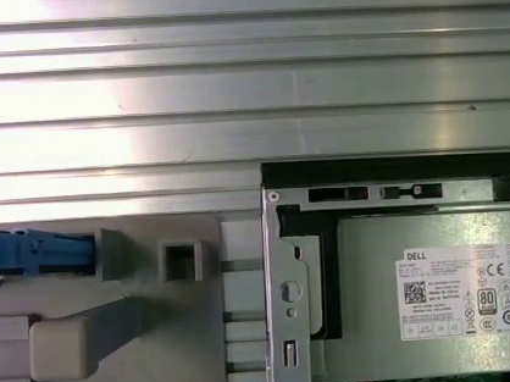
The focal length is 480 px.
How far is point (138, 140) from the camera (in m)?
0.383
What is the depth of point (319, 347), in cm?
22.1
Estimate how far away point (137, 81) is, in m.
0.384
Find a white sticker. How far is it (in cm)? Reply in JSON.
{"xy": [475, 289], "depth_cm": 22.5}
